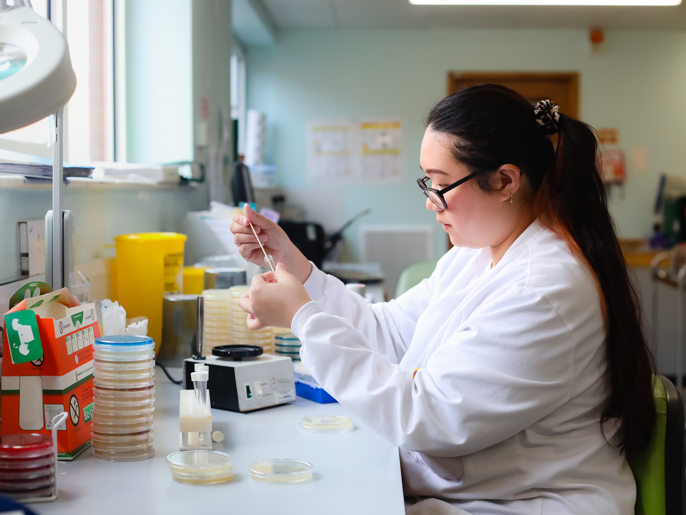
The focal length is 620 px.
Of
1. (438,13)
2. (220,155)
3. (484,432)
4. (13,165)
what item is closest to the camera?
(484,432)

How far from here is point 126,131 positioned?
2.55m

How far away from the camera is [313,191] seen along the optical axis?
4759 mm

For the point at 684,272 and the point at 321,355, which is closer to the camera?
the point at 321,355

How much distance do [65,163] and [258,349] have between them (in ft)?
2.30

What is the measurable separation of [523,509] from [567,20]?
4.12 m

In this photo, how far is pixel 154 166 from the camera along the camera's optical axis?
2.23 m

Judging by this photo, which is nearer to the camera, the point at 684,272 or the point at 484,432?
the point at 484,432

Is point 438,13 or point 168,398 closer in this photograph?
point 168,398

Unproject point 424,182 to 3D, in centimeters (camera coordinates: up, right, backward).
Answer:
(15, 17, -126)

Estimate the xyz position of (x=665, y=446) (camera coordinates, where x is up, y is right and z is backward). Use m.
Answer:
(-0.31, 0.53, -1.02)

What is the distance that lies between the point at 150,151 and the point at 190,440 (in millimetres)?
1825

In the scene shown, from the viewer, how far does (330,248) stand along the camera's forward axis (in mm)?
4553

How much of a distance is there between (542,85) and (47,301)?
4344mm

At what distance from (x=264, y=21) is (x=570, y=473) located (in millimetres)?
3798

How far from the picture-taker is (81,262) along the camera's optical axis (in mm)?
1581

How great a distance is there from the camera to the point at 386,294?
4.01 meters

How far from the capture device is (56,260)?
3.92 ft

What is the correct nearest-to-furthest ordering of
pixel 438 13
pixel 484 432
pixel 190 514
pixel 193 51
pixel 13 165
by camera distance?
pixel 190 514 < pixel 484 432 < pixel 13 165 < pixel 193 51 < pixel 438 13

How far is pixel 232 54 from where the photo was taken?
437 centimetres

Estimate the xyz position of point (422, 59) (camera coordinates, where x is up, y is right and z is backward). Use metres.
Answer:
(1.48, 0.59, -4.63)

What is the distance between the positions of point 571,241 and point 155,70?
81.6 inches

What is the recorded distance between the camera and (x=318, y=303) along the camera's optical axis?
1132 mm
